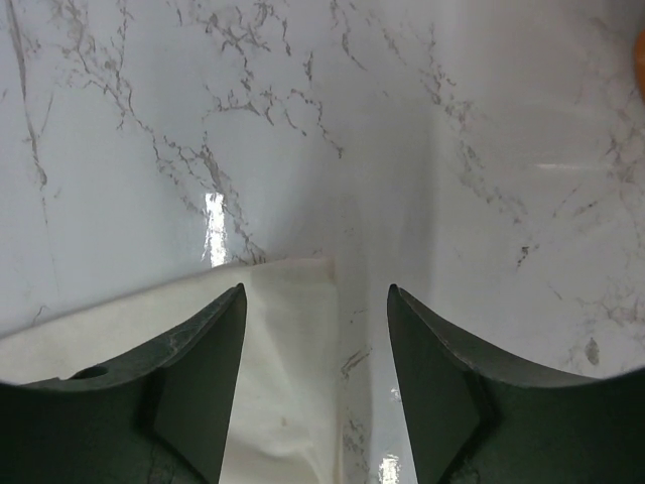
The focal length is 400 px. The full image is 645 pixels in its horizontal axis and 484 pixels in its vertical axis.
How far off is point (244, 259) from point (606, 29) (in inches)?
6.35

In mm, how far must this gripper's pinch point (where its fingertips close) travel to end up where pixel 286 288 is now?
25

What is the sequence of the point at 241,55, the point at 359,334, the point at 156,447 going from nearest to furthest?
the point at 156,447
the point at 241,55
the point at 359,334

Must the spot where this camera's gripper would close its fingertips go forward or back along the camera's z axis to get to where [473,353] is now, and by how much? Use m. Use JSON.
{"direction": "back", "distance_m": 0.064}

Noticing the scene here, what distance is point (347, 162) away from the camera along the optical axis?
0.515 ft

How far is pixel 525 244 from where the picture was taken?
0.523 feet

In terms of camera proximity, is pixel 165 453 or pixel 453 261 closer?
pixel 165 453

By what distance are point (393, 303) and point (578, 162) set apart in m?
0.091

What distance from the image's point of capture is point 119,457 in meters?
0.060

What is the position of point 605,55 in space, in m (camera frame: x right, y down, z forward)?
(0.103, -0.068, 0.142)

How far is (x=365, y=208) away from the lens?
0.161 metres

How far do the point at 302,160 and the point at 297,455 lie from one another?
14.0cm

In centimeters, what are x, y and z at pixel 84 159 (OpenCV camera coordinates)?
(-9.9, -3.5, 16.4)

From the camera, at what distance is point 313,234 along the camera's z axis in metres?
0.164

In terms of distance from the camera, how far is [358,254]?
0.541 feet

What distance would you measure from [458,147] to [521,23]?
4.8cm

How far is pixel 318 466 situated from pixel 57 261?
15.5cm

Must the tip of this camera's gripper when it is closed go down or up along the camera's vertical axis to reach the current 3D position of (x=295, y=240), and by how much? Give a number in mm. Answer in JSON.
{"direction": "up", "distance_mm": 22}

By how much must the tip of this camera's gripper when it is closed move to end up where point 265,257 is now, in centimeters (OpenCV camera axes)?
(-2.2, -1.4, 1.9)

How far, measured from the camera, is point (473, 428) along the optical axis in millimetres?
67

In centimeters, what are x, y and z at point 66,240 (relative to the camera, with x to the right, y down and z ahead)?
(-11.3, -0.1, 17.3)

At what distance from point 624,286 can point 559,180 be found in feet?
0.176

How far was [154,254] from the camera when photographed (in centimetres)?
17.1

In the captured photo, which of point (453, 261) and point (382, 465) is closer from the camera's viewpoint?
point (453, 261)

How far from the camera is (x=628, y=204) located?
0.153 metres

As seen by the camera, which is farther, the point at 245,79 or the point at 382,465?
the point at 382,465

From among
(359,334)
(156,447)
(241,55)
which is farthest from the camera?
(359,334)
